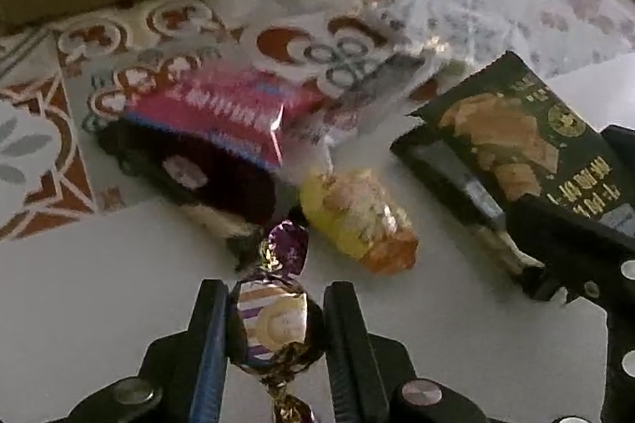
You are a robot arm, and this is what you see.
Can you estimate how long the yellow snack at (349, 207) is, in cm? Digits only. 4.5
